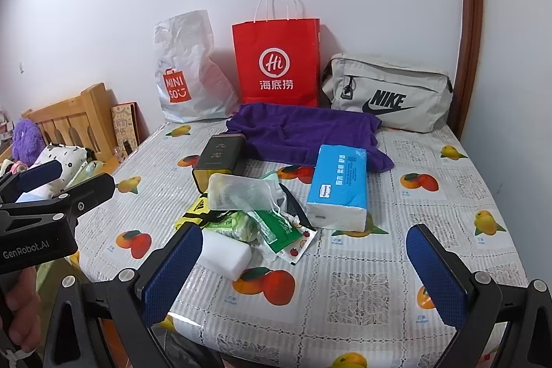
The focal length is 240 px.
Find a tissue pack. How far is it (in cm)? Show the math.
Location: (337, 195)
Edge pixels: (310, 186), (366, 189)
Span in the image = sqrt((366 - 310)**2 + (189 - 186)**2) = 56 px
Actual span ~ 8.4 cm
Depth = focal length * actual span / span in the image = 240 * 8.4 / 56 = 36.0 cm
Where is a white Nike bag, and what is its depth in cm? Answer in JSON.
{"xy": [409, 96], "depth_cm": 58.3}
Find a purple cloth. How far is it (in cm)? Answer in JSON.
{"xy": [281, 133], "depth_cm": 56.3}
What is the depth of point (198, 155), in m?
0.54
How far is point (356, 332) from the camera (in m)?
0.22
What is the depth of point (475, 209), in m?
0.37
